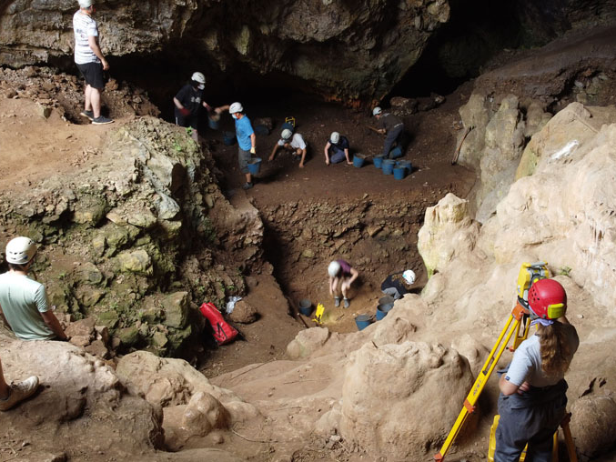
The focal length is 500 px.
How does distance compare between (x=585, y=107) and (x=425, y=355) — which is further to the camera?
(x=585, y=107)

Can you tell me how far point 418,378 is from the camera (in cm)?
373

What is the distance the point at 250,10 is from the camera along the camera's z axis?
9903 millimetres

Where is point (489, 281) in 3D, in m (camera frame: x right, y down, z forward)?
(1.92, 0.54, 5.26)

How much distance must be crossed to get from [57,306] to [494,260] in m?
5.41

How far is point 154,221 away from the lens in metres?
7.26

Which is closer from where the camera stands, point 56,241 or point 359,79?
point 56,241

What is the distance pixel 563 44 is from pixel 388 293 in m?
7.52

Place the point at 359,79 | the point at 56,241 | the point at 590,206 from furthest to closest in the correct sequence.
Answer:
the point at 359,79, the point at 56,241, the point at 590,206

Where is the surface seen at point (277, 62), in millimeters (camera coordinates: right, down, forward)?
(-693, -3787, 11201)

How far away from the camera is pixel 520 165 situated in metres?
8.00

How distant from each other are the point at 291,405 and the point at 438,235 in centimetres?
324

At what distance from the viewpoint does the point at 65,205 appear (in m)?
6.83

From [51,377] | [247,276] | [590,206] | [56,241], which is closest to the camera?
[51,377]

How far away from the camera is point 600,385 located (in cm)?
357

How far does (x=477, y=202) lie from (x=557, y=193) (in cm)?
531

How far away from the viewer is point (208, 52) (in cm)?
1029

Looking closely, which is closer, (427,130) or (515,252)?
(515,252)

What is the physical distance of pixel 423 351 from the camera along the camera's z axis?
149 inches

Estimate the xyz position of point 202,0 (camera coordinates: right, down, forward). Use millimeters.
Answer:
(-1864, -4077, 8845)

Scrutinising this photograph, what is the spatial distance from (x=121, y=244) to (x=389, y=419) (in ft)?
16.0

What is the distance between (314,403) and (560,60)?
383 inches

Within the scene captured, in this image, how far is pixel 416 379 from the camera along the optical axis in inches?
147
